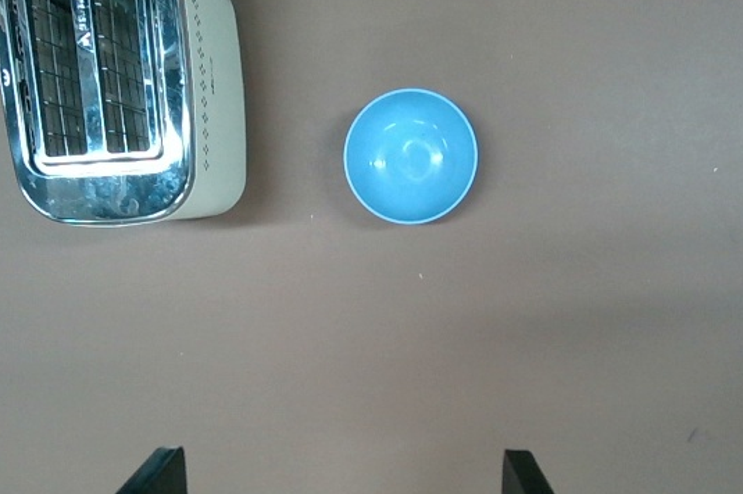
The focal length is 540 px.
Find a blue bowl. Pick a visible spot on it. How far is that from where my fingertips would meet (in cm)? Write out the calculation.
Where the fingertips would meet: at (344, 482), depth ~ 16.4 cm
Blue bowl: at (411, 149), depth ~ 57.0 cm
Ahead = object depth - fingertip depth = 57.0 - 16.4 = 40.6 cm
Right of the fingertips ~ 4.6 cm
Down from the fingertips ~ -20.0 cm
Distance = sqrt(ahead**2 + right**2 + down**2) = sqrt(40.6**2 + 4.6**2 + (-20.0)**2) = 45.5 cm
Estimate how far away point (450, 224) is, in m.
0.601
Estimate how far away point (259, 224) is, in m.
0.608
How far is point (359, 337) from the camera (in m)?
0.621
